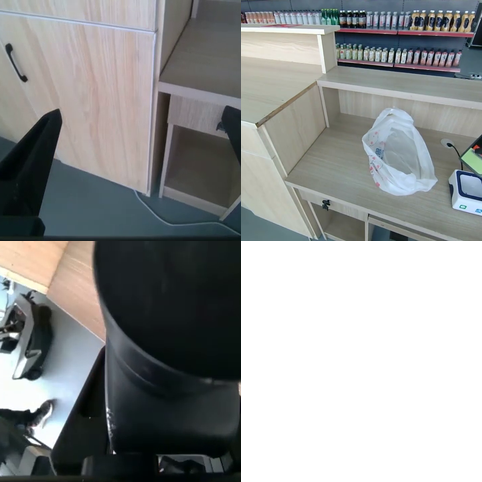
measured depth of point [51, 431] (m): 1.59
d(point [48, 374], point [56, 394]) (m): 0.18
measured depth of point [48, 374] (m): 1.67
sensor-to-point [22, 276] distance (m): 0.62
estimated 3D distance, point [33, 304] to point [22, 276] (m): 1.12
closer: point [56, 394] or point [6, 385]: point [56, 394]
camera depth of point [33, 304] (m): 1.66
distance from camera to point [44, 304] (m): 1.76
